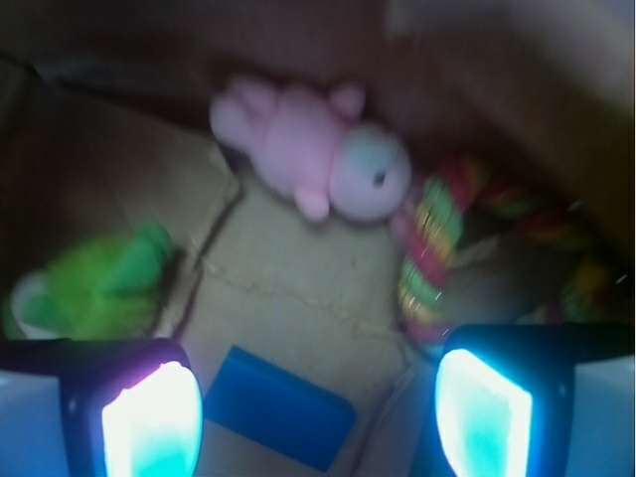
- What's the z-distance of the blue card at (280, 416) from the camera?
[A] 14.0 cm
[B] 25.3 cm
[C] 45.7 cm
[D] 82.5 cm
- A
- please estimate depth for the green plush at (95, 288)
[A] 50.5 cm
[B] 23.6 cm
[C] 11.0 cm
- C
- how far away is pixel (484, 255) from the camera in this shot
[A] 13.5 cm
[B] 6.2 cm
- A
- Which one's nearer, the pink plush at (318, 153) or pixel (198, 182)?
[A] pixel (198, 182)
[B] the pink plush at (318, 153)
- B
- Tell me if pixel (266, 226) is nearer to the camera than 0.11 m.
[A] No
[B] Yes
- A
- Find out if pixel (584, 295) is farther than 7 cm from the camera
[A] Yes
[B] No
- A
